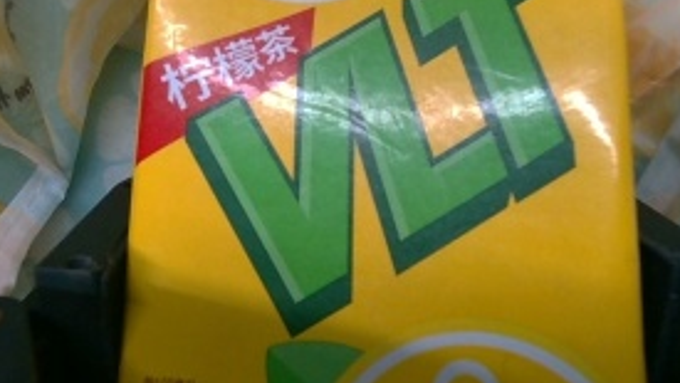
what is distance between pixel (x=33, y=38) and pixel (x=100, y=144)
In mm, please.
23 mm
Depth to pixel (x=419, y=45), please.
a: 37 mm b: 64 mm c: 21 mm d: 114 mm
b
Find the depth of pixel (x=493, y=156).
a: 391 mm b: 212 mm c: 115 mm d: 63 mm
d
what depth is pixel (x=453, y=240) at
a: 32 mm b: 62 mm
b
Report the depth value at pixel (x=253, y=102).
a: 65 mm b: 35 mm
a
